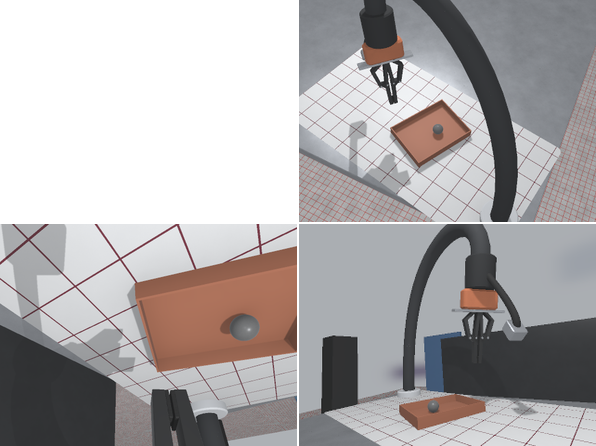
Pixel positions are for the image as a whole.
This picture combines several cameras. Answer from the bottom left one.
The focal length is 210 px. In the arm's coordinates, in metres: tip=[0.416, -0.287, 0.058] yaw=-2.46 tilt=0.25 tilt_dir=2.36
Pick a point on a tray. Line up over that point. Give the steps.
Tray: pixel (212, 309)
Going straight down, the gripper lands at: (151, 277)
Error right in the picture: about 0.069 m
Error up in the picture: about -0.037 m
Picture right, in the arm's axes = (cos(yaw), sin(yaw)) = (cos(-2.46), sin(-2.46)) = (-0.777, -0.630)
Picture up, in the arm's axes = (-sin(yaw), cos(yaw)) = (0.630, -0.777)
Move = error right * picture right + error up * picture up = 0.069 * (-0.777, -0.630) + (-0.037) * (0.630, -0.777) = (-0.077, -0.015) m
Goal = tip + move = (0.416, -0.287) + (-0.077, -0.015) = (0.339, -0.302) m
Length of the move = sqrt((-0.077)^2 + (-0.015)^2) = 0.078 m
Lined up before the move (within 0.02 m)? 0.078 >= 0.02, so no
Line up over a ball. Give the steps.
Ball: pixel (244, 327)
Going straight down, the gripper lands at: (151, 277)
Error right in the picture: about 0.097 m
Error up in the picture: about -0.042 m
Picture right, in the arm's axes = (cos(yaw), sin(yaw)) = (cos(-2.46), sin(-2.46)) = (-0.777, -0.630)
Picture up, in the arm's axes = (-sin(yaw), cos(yaw)) = (0.630, -0.777)
Move = error right * picture right + error up * picture up = 0.097 * (-0.777, -0.630) + (-0.042) * (0.630, -0.777) = (-0.102, -0.028) m
Goal = tip + move = (0.416, -0.287) + (-0.102, -0.028) = (0.314, -0.315) m
Length of the move = sqrt((-0.102)^2 + (-0.028)^2) = 0.106 m
Lined up before the move (within 0.02 m)? 0.106 >= 0.02, so no
